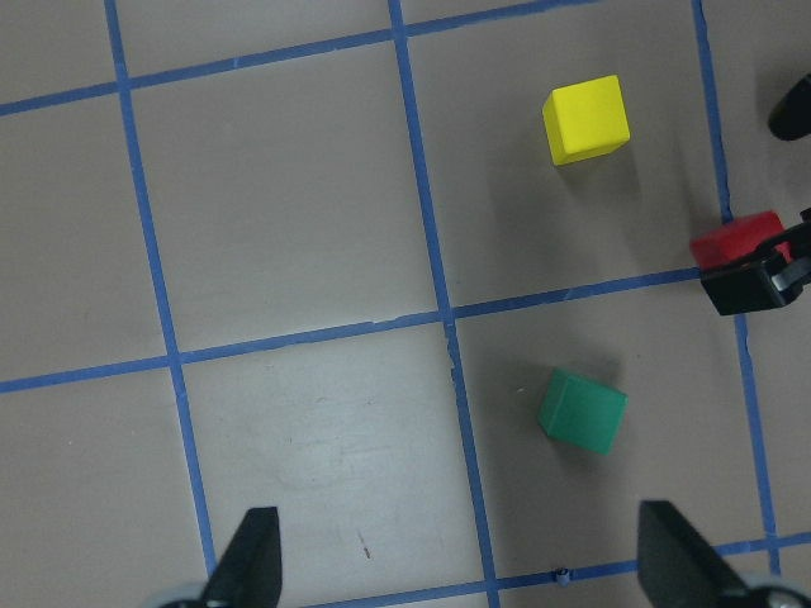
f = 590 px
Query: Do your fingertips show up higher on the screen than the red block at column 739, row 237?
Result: Nope.
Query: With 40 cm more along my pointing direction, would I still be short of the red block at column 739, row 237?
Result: Nope.
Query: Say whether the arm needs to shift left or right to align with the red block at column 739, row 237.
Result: Compared with the jaws, the red block at column 739, row 237 is off to the right.
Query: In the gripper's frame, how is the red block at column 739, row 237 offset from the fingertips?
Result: In the end effector's own frame, reaching the red block at column 739, row 237 takes a move of 22.8 cm right, 7.7 cm up and 28.3 cm forward.
